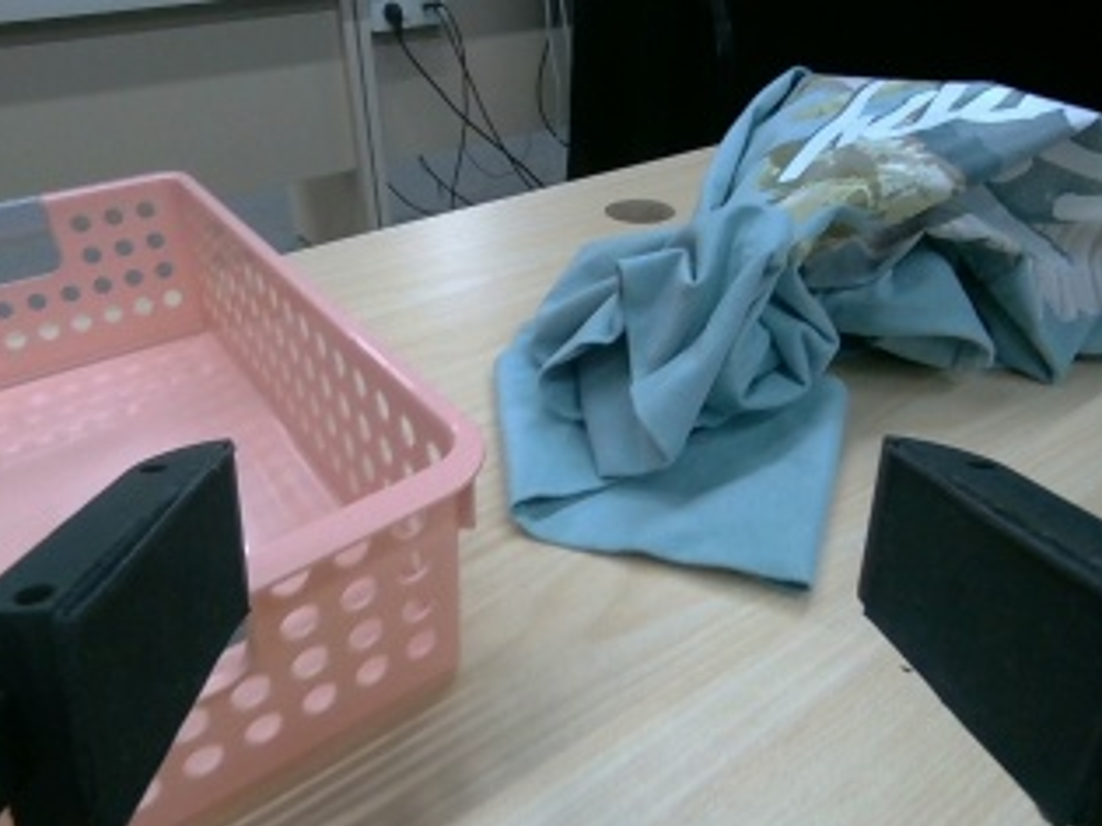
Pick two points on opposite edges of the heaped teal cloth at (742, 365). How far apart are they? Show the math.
Actual size ≈ 25.9 cm
Endpoints: (518, 523), (1100, 116)
Size in pixels = √((1100 - 518)² + (523 - 116)²) = 710 px
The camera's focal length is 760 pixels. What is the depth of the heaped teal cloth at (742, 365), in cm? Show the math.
Depth = focal length · actual size / size in pixels = 760 · 25.9 / 710 = 27.7 cm
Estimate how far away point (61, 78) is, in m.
1.309
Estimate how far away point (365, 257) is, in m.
0.488
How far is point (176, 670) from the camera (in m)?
0.079
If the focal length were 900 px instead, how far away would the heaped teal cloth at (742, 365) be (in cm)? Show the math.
Depth = focal length · actual size / size in pixels = 900 · 25.9 / 710 = 32.8 cm
